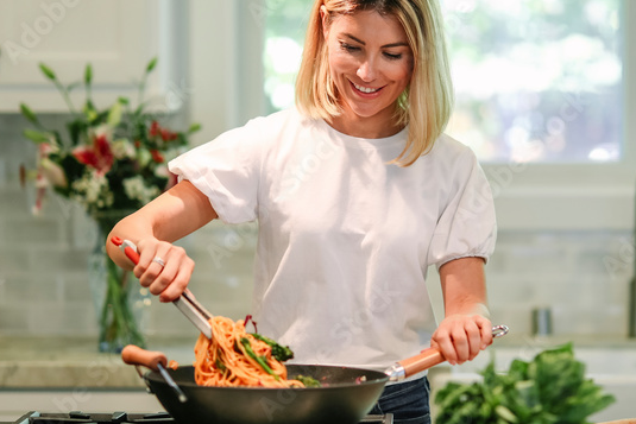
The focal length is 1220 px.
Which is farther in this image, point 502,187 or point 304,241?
point 502,187

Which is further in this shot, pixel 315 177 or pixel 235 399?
pixel 315 177

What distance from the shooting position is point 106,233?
3.19 meters

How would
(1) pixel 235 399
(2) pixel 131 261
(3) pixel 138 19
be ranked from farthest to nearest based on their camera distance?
1. (3) pixel 138 19
2. (2) pixel 131 261
3. (1) pixel 235 399

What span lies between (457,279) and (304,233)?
0.94ft

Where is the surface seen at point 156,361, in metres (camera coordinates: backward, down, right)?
(-1.66, 0.20, -0.22)

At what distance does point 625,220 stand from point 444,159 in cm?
128

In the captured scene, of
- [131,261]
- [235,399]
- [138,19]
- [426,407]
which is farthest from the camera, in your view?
[138,19]

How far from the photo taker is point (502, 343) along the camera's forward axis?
3217 millimetres

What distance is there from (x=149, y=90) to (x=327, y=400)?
5.50 feet

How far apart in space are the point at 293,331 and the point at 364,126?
42 cm

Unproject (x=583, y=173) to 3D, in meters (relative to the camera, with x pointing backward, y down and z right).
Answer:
(-3.49, -0.11, 0.76)

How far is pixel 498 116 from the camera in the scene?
351 centimetres

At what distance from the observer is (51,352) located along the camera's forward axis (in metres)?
3.17

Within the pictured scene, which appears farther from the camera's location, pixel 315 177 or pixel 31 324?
pixel 31 324

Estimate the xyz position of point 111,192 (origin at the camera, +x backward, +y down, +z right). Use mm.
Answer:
(-3092, -48, -517)

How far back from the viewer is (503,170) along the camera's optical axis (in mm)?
3482

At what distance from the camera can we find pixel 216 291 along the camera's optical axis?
349 cm

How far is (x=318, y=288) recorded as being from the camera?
2.21m

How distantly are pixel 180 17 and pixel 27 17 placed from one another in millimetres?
456

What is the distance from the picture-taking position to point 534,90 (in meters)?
3.50

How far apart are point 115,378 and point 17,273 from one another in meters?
0.72

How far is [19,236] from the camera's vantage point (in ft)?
11.6
